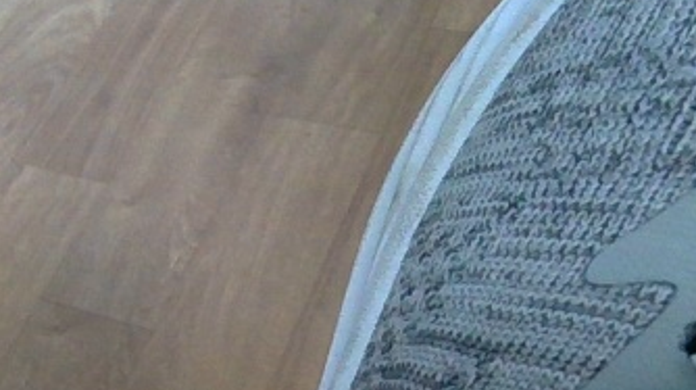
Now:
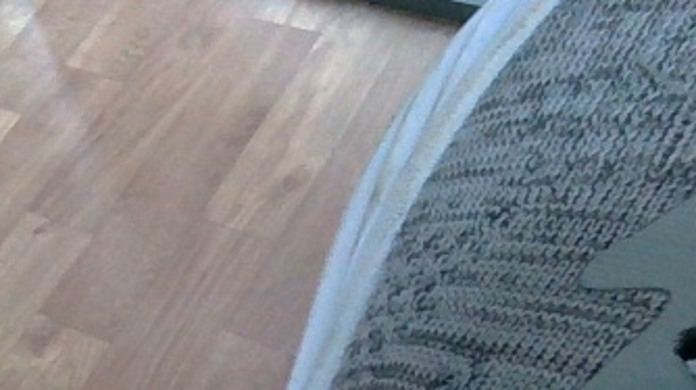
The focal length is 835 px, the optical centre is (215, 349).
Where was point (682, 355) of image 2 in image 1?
on the gripper
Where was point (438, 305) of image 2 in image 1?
moved
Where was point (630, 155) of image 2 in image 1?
moved
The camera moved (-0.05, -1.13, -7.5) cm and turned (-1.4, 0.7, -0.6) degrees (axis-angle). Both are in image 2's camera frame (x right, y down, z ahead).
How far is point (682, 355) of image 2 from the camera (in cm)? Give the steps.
Same point in image 1: it moves with the camera, so can't triangulate
Depth by eye ≈ 7.2 cm
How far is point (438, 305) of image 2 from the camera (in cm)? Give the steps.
Same point in image 1: it moved, so can't triangulate
Depth by eye ≈ 9.2 cm
